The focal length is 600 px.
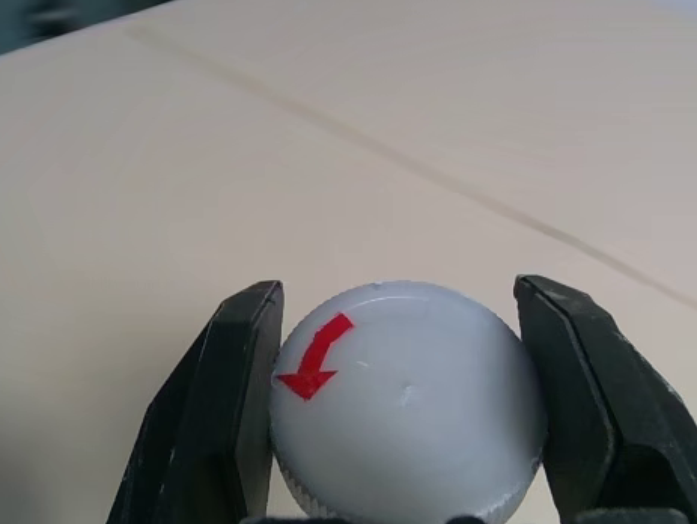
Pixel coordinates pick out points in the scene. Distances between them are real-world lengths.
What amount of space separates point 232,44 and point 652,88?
20.04 inches

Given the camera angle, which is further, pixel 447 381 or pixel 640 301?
pixel 640 301

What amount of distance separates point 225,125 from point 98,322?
0.271 meters

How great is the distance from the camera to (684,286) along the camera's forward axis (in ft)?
1.431

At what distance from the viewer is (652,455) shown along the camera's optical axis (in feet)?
0.255

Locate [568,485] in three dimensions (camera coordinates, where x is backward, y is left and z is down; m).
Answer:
(-0.094, -0.035, 0.036)

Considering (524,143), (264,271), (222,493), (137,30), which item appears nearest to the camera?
(222,493)

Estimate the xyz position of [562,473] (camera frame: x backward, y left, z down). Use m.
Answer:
(-0.098, -0.035, 0.035)

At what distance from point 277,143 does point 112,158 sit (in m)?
0.152

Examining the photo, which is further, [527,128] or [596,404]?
[527,128]

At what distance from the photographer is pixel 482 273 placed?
443 millimetres

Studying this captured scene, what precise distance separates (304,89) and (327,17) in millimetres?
225

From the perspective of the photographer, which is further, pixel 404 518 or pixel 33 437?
pixel 33 437

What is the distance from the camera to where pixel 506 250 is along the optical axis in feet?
1.520

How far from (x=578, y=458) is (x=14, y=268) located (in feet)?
1.459

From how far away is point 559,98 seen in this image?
0.656m

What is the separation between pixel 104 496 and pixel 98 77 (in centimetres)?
51.5

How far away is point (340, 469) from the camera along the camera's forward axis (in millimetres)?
96

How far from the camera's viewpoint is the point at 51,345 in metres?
0.382

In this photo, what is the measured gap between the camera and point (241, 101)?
635 millimetres

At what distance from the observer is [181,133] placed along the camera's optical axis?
1.913 ft

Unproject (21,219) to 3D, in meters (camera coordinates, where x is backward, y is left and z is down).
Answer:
(-0.478, 0.263, -0.035)

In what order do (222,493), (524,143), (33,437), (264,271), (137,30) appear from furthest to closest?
(137,30) → (524,143) → (264,271) → (33,437) → (222,493)
